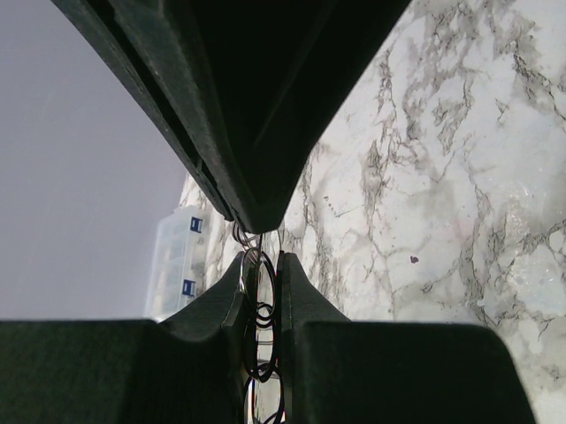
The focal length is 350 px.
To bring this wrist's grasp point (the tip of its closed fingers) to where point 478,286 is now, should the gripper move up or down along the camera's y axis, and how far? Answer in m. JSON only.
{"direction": "down", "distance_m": 0.047}

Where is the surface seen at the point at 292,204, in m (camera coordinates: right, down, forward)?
(0.010, -0.018, 0.528)

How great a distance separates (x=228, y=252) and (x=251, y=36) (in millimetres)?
551

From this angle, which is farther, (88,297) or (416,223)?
(88,297)

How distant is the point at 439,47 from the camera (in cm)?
42.9

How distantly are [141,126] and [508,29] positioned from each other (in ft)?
2.195

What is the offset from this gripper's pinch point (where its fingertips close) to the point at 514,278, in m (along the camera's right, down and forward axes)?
(0.207, 0.036, 0.152)

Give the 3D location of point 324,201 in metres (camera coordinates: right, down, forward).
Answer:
(0.053, -0.020, 0.484)

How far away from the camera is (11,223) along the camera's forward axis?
1.899 feet

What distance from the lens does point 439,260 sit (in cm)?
35.1

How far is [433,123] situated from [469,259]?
166mm

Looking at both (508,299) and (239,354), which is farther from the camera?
(508,299)

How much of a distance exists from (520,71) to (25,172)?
2.421ft

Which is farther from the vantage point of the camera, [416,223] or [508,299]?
[416,223]

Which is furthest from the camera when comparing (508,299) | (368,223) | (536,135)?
(368,223)

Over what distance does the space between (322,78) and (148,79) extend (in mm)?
44

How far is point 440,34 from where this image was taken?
43.3cm

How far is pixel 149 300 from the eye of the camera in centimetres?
70.7

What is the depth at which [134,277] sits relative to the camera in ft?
2.374

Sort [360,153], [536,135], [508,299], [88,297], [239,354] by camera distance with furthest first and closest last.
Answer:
[88,297] → [360,153] → [536,135] → [508,299] → [239,354]

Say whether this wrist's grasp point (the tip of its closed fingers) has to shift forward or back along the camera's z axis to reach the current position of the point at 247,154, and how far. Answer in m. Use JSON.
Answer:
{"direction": "back", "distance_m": 0.063}

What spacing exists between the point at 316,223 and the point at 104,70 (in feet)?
1.815

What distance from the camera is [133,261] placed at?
72.5 centimetres

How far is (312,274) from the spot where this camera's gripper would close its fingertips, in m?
0.318

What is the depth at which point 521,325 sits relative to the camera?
28.8 cm

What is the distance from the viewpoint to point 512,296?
298 mm

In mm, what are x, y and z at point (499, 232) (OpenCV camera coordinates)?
(199, 15, 320)
